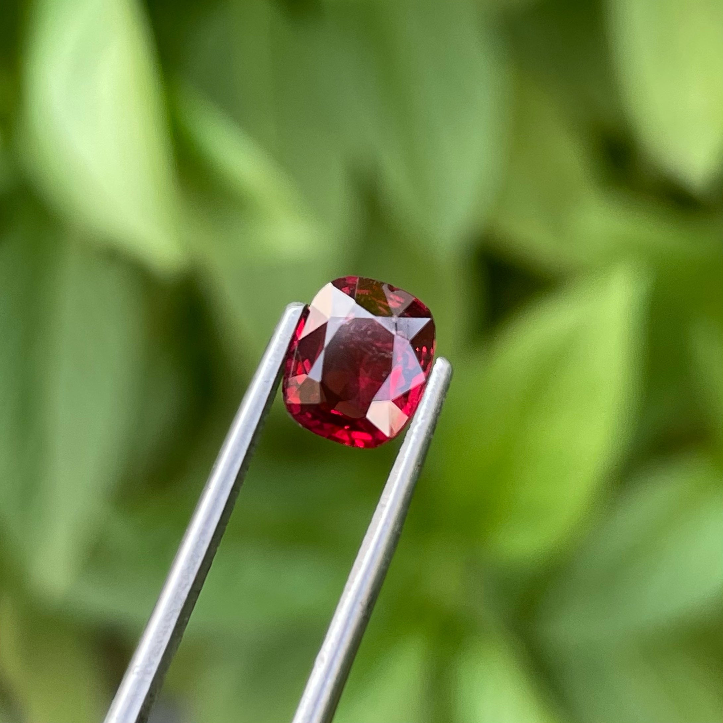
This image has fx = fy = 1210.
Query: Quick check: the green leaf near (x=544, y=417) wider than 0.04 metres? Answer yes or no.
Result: No.
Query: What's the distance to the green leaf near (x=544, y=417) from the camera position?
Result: 0.158 metres.
